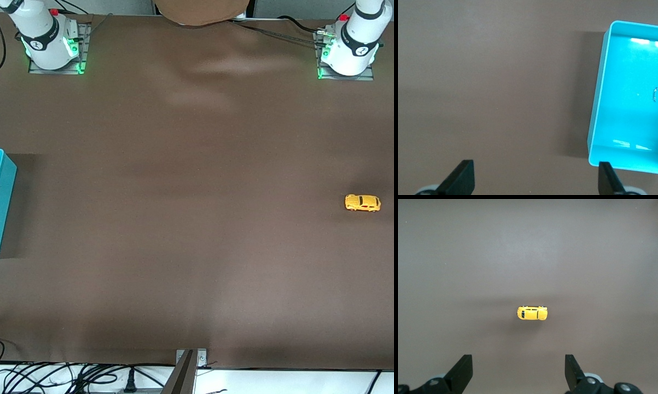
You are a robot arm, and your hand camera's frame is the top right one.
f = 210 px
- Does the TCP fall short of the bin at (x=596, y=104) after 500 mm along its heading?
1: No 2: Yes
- 1: No
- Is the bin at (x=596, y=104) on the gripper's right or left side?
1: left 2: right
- 2: right
